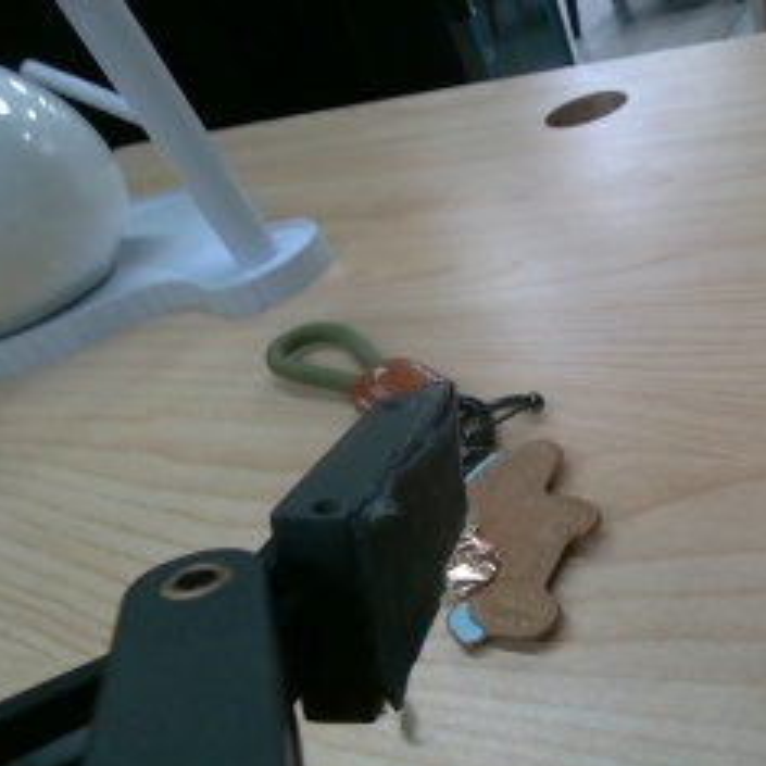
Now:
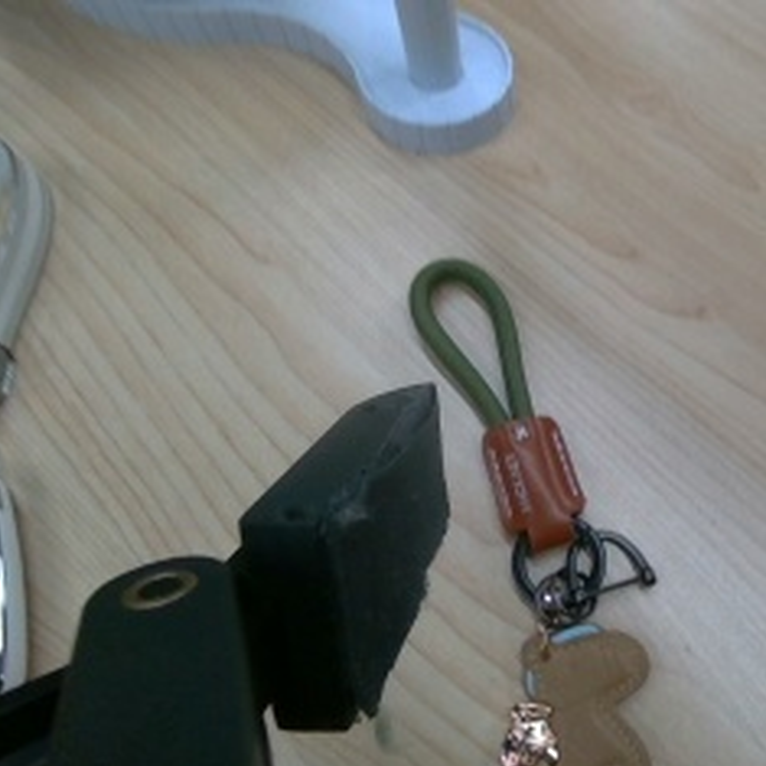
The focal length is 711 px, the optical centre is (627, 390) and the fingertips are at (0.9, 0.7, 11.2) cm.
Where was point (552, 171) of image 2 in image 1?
[371, 266]
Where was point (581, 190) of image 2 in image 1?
[399, 262]
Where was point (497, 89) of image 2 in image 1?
[306, 239]
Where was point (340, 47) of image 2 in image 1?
[182, 279]
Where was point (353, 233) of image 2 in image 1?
[220, 369]
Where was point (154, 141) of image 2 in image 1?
[48, 407]
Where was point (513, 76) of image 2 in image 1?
[318, 230]
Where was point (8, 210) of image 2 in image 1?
out of view
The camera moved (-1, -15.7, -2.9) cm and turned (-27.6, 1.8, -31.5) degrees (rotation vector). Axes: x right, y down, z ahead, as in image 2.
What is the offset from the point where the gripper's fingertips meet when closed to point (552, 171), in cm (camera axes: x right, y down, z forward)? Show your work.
Match in image 1: (371, 266)
Lens distortion: small
With the camera's turn undone = (371, 266) rotated by (27.6, -1.8, 31.5) degrees = (513, -320)
Disparity in y = -320 - 171 = -491 px
Pixels from centre = -320 - 390 = -710 px
Depth = (focal length · move down - pixels from centre · move ahead) / disparity = (711 · (-15.7) - (-710) · (-2.9)) / (-491) = (-11162.7 - 2059) / (-491) = -13221.7 / (-491) = 26.9 cm
Right of the camera = (x - centre x) · depth / focal length = (552 - 627) · 26.9 / 711 = -2.8 cm
Down from the camera = (y - centre y) · depth / focal length = (171 - 390) · 26.9 / 711 = -8.3 cm
Offset = (right, down, depth) - fingertips = (-2.8, -8.3, 26.9) - (0.9, 0.7, 11.2) = (-3.7, -9.0, 15.7) cm
Between the fingers? no
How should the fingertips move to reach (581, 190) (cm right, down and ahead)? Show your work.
Match in image 1: (399, 262)
Lens distortion: small
With the camera's turn undone = (399, 262) rotated by (27.6, -1.8, 31.5) degrees = (548, -302)
Disparity in y = -302 - 190 = -492 px
Pixels from centre = -302 - 390 = -692 px
Depth = (focal length · move down - pixels from centre · move ahead) / disparity = (711 · (-15.7) - (-692) · (-2.9)) / (-492) = (-11162.7 - 2006.8) / (-492) = -13169.5 / (-492) = 26.8 cm
Right of the camera = (x - centre x) · depth / focal length = (581 - 627) · 26.8 / 711 = -1.7 cm
Down from the camera = (y - centre y) · depth / focal length = (190 - 390) · 26.8 / 711 = -7.5 cm
Offset = (right, down, depth) - fingertips = (-1.7, -7.5, 26.8) - (0.9, 0.7, 11.2) = (-2.6, -8.2, 15.6) cm
Between the fingers? no
